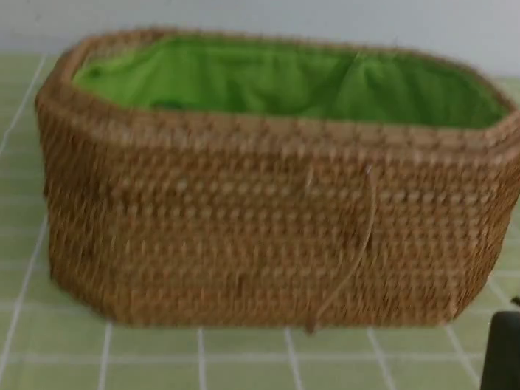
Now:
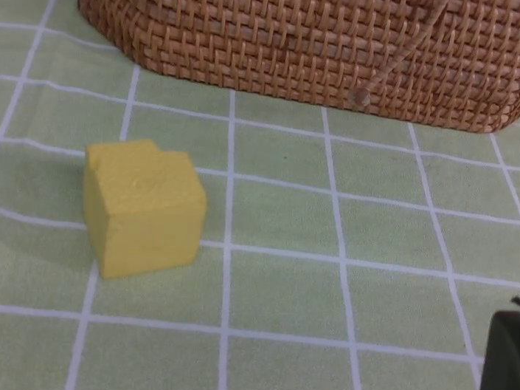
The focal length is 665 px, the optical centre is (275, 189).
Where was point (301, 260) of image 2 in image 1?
out of view
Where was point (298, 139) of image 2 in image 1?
[265, 366]
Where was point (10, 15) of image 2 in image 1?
out of view
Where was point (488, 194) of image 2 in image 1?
[452, 387]
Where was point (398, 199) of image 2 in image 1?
out of view
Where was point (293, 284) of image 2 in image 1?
out of view
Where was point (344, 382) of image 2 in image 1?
out of view
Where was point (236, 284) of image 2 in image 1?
out of view
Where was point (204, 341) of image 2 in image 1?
out of view
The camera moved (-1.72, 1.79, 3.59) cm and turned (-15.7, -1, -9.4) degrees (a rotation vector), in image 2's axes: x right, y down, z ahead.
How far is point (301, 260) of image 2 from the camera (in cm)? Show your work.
Same point in image 1: out of view, so can't triangulate
Depth ≈ 26.8 cm
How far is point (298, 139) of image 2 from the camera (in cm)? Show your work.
Same point in image 1: (265, 366)
Lens distortion: small
With the camera's turn undone = (265, 366) rotated by (15.7, 1, 9.4) degrees = (264, 178)
Parallax in y = 178 - 139 = 39 px
Pixels from centre = 178 - 189 = -11 px
Depth = (focal length · move down - pixels from centre · move ahead) / parallax = (665 · 1.79 - (-11) · 3.59) / 39 = (1190.35 - (-39.49)) / 39 = 1229.84 / 39 = 31.5 cm
